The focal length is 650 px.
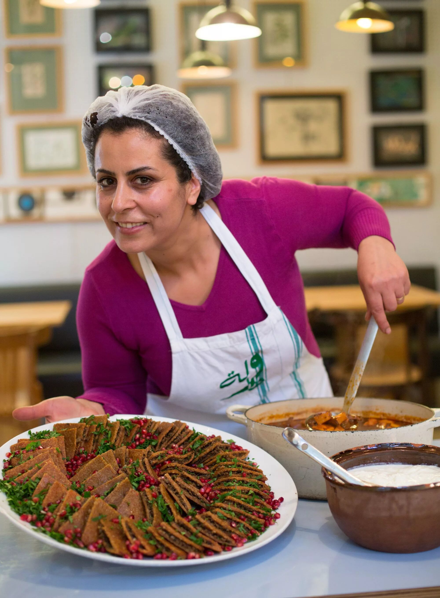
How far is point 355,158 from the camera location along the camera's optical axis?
6.07m

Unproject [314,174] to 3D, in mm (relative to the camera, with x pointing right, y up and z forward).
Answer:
(877, 1153, 6027)

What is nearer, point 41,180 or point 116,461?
point 116,461

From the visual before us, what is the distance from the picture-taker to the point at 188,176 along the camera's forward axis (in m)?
1.73

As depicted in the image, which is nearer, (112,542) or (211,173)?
(112,542)

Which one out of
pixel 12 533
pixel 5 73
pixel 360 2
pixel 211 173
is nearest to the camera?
pixel 12 533

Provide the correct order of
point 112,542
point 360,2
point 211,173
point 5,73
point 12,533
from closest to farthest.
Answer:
point 112,542, point 12,533, point 211,173, point 360,2, point 5,73

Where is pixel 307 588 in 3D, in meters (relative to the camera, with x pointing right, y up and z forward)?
(0.13, -0.44, 0.98)

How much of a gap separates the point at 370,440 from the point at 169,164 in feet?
2.77

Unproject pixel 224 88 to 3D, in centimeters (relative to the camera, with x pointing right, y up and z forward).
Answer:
(4, 190, 588)

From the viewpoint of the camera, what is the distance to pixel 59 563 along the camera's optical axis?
108cm

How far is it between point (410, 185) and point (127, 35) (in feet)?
9.56

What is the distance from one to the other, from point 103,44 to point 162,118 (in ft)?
15.0

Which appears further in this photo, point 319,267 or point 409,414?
point 319,267

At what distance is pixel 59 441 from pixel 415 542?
2.27 ft

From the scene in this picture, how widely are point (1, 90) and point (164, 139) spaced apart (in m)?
4.73

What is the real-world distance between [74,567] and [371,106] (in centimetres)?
565

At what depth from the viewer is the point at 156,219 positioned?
1610 mm

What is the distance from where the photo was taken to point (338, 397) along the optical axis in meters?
1.51

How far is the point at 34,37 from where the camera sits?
18.7ft

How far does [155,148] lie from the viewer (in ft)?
5.23

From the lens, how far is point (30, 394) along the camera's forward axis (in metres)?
4.18

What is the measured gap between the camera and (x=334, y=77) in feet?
19.5
